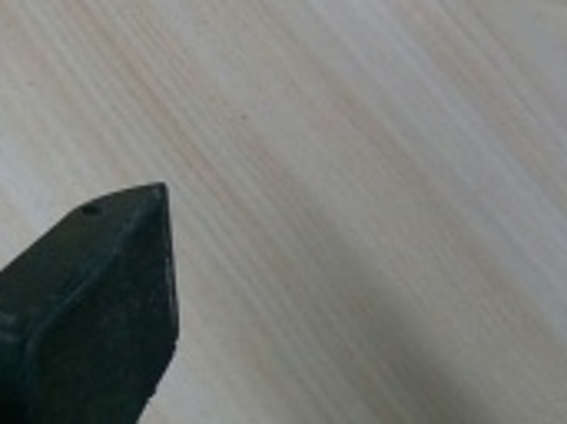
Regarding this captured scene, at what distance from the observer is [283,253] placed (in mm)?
172

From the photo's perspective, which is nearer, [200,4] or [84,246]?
[84,246]

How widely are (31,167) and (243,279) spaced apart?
0.057m

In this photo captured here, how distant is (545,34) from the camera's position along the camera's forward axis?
180 mm

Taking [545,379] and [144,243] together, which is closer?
[144,243]

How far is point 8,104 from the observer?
0.606 feet

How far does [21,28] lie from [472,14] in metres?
0.114

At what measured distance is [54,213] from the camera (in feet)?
0.583

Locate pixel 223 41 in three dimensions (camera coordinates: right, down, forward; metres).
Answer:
(-0.014, -0.043, 0.185)

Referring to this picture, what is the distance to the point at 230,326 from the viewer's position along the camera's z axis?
0.169 m

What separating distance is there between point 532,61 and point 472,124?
0.079ft

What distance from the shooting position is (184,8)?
7.38 inches

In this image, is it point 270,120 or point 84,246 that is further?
point 270,120

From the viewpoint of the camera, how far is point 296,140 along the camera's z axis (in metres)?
0.178

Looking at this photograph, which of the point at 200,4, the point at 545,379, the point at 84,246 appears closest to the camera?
the point at 84,246

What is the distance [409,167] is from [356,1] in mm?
47

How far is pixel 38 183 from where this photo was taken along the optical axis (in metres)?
0.180

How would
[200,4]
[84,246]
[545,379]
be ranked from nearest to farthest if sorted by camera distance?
[84,246], [545,379], [200,4]

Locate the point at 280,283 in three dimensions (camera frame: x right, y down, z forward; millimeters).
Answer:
(0, 16, 170)

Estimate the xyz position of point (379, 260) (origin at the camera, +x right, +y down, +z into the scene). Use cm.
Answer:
(2.3, 1.1, 17.0)

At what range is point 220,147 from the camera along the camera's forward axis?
0.179 meters

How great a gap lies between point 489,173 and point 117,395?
116 mm
